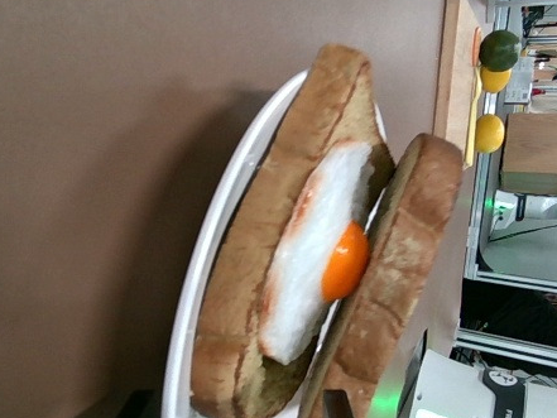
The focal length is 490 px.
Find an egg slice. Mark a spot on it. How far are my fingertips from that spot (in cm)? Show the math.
Where the fingertips would meet: at (239, 414), depth ≈ 16.4 cm
Egg slice: at (318, 264), depth ≈ 17.0 cm
Ahead = object depth − fingertip depth = 17.0 − 16.4 = 0.6 cm
Right of the fingertips ≈ 2.7 cm
Down from the fingertips ≈ -5.0 cm
Distance = √(ahead² + right² + down²) = √(0.6² + 2.7² + (-5.0)²) = 5.7 cm
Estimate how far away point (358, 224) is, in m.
0.188
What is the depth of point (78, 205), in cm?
13.1
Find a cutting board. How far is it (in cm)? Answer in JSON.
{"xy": [459, 81], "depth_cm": 67.0}
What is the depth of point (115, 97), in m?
0.138
